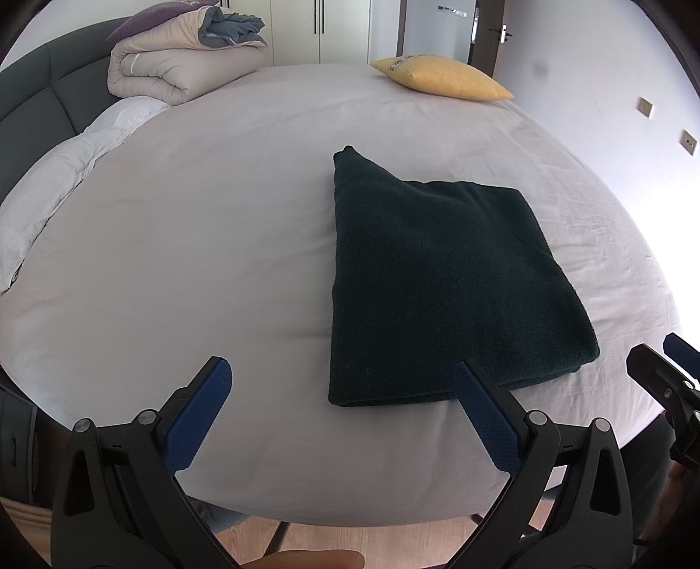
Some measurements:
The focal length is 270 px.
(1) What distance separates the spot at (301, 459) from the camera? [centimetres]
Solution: 15.5 cm, roughly.
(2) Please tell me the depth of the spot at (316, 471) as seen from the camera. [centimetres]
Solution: I'd say 15.0 cm.
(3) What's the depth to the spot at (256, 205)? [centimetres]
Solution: It's 31.9 cm away.
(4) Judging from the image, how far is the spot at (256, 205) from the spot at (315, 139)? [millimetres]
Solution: Roughly 207 mm.
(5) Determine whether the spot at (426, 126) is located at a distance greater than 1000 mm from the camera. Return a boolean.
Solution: false
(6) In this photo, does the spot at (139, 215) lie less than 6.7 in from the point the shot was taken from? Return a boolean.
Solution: false
